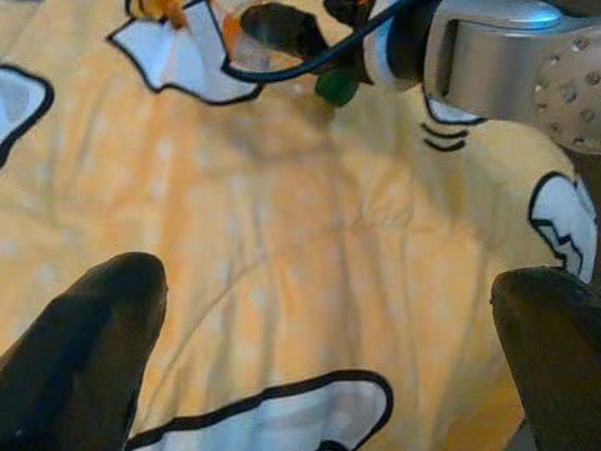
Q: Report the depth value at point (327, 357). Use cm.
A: 27.6 centimeters.
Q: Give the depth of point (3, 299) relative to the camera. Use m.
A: 0.224 meters.
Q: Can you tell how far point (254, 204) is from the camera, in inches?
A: 11.8 inches.
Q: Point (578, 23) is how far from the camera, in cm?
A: 23.6 centimeters.
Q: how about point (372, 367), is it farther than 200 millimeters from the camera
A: Yes.
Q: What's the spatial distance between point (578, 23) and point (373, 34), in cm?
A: 10.4 centimeters.
